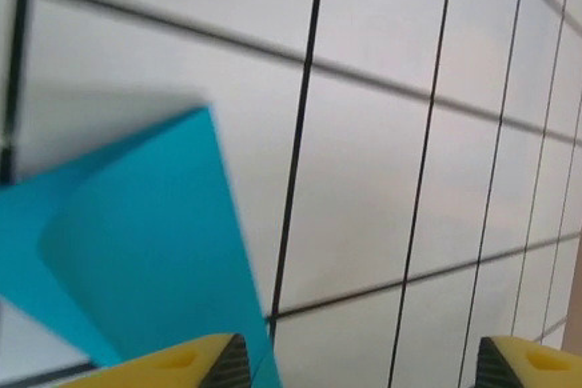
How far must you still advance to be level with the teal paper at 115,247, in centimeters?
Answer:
About 5.4 cm
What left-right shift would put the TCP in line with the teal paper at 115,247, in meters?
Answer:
Left: 0.070 m
